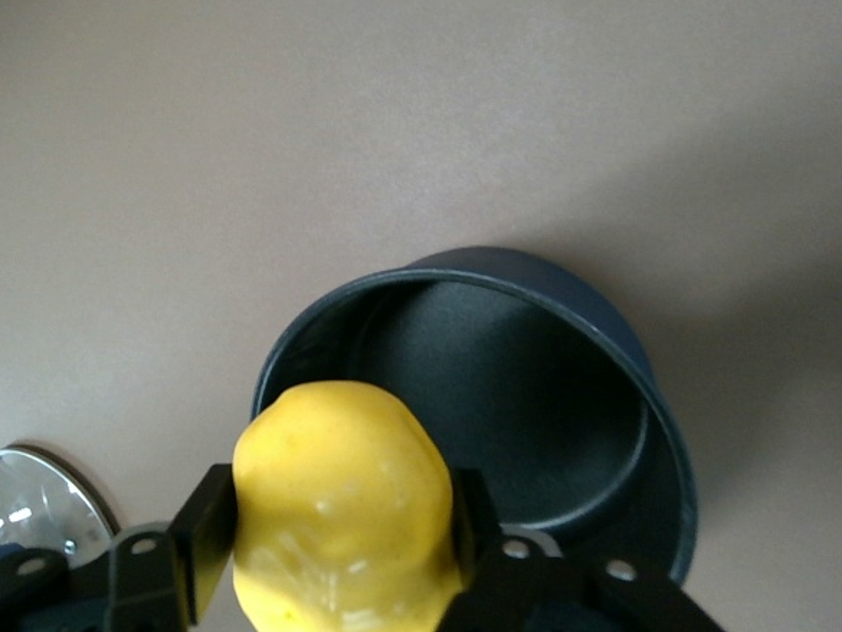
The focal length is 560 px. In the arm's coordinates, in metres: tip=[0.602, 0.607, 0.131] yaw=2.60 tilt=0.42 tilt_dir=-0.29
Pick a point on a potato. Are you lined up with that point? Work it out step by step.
Potato: at (341, 504)
Going straight down, the gripper lands at: (348, 492)
Offset right in the image ≈ 0.012 m
Offset up in the image ≈ 0.017 m, after correcting for the viewing angle (in raw pixels, the point is below the landing spot)
Image right, in the arm's axes = (cos(yaw), sin(yaw)) = (cos(2.60), sin(2.60)) = (-0.857, 0.516)
Image up, in the arm's axes = (-sin(yaw), cos(yaw)) = (-0.516, -0.857)
Move = offset right × image right + offset up × image up = 0.012 × (-0.857, 0.516) + 0.017 × (-0.516, -0.857) = (-0.019, -0.008) m
Target = tip + move = (0.602, 0.607) + (-0.019, -0.008) = (0.583, 0.599) m
Length of the move = √((-0.019)² + (-0.008)²) = 0.021 m
Lined up (within 0.02 m)? 0.021 ≥ 0.02, so no
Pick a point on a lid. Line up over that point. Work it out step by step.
Lid: at (29, 497)
Going straight down, the gripper lands at: (348, 492)
Offset right in the image ≈ -0.336 m
Offset up in the image ≈ -0.153 m
Image right, in the arm's axes = (cos(yaw), sin(yaw)) = (cos(2.60), sin(2.60)) = (-0.857, 0.516)
Image up, in the arm's axes = (-sin(yaw), cos(yaw)) = (-0.516, -0.857)
Move = offset right × image right + offset up × image up = -0.336 × (-0.857, 0.516) + (-0.153) × (-0.516, -0.857) = (0.367, -0.042) m
Target = tip + move = (0.602, 0.607) + (0.367, -0.042) = (0.969, 0.565) m
Length of the move = √(0.367² + (-0.042)²) = 0.369 m
Lined up before the move (within 0.02 m)? 0.369 ≥ 0.02, so no
